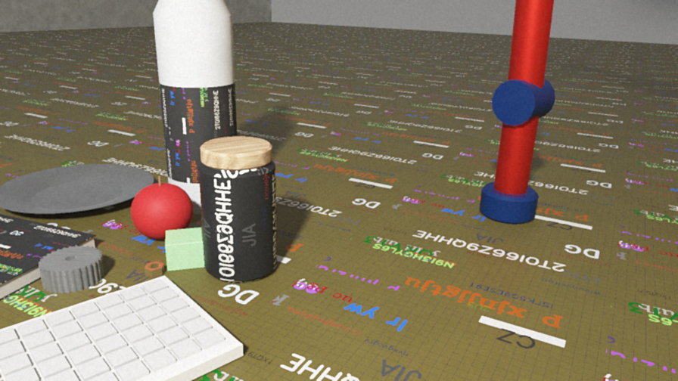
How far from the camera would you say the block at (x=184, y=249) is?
50.5 cm.
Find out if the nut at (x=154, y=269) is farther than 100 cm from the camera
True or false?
False.
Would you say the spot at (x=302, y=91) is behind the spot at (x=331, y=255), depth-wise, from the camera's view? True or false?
True.
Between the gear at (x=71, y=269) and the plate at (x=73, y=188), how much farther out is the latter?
23.9 cm.
